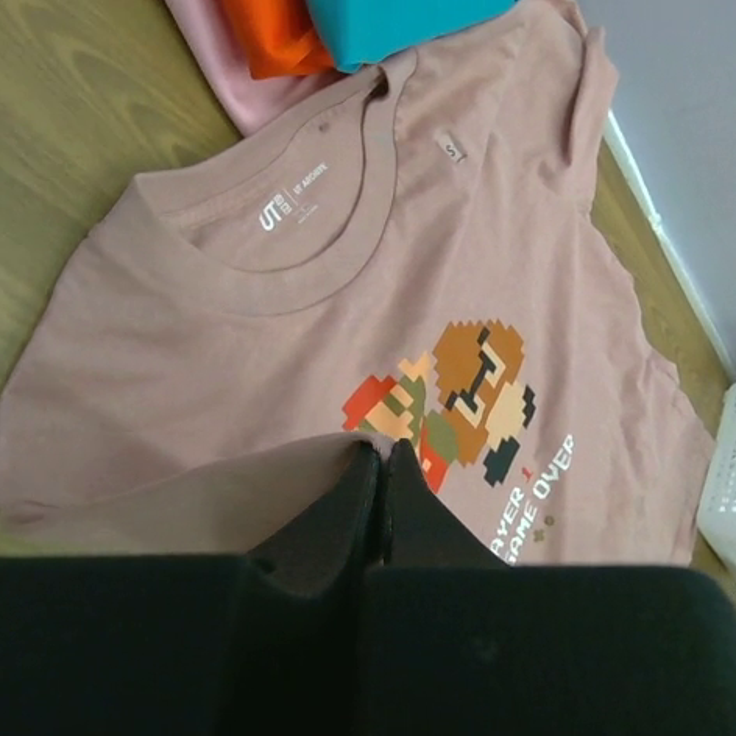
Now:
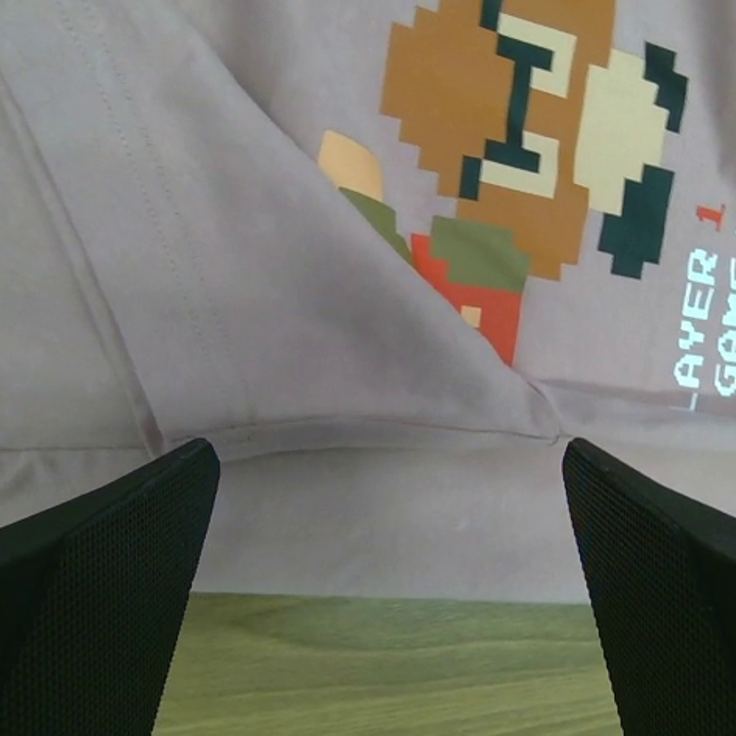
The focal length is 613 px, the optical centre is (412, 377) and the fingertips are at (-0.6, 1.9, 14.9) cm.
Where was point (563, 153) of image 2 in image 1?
[485, 411]
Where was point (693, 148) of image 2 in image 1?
[528, 439]
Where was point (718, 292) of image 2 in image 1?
[518, 513]
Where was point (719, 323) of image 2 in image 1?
[514, 530]
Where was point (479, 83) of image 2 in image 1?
[468, 363]
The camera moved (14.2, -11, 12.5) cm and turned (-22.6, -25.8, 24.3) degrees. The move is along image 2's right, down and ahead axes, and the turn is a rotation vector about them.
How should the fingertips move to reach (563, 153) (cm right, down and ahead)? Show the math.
Same point in image 1: (485, 411)
Lens distortion: small
Without the rotation = (485, 411) rotated by (22.6, 25.8, -24.3) degrees = (767, 33)
Parallax in x = 767 - 563 = 204 px
Pixels from centre = 767 - 412 = 355 px
Depth = (focal length * move right - pixels from centre * move ahead) / parallax = (613 * 14.2 - 355 * 12.5) / 204 = (8704.6 - 4437.5) / 204 = 4267.1 / 204 = 20.9 cm
Right of the camera = (x - centre x) * depth / focal length = (563 - 412) * 20.9 / 613 = 5.1 cm
Down from the camera = (y - centre y) * depth / focal length = (153 - 377) * 20.9 / 613 = -7.6 cm
From the fingertips = (right, down, depth) - fingertips = (5.1, -7.6, 20.9) - (-0.6, 1.9, 14.9) = (5.7, -9.5, 6.0) cm
Is that point where the fingertips would close? no
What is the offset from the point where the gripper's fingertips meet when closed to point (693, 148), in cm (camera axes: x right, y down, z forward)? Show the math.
Same point in image 1: (528, 439)
Lens distortion: small
Without the rotation = (528, 439) rotated by (22.6, 25.8, -24.3) degrees = (841, 37)
Parallax in x = 841 - 693 = 148 px
Pixels from centre = 841 - 412 = 429 px
Depth = (focal length * move right - pixels from centre * move ahead) / parallax = (613 * 14.2 - 429 * 12.5) / 148 = (8704.6 - 5362.5) / 148 = 3342.1 / 148 = 22.6 cm
Right of the camera ~ 10.5 cm
Down from the camera ~ -8.5 cm
From the fingertips = (right, down, depth) - fingertips = (10.5, -8.5, 22.6) - (-0.6, 1.9, 14.9) = (11.1, -10.4, 7.7) cm
Is that point where the fingertips would close? no
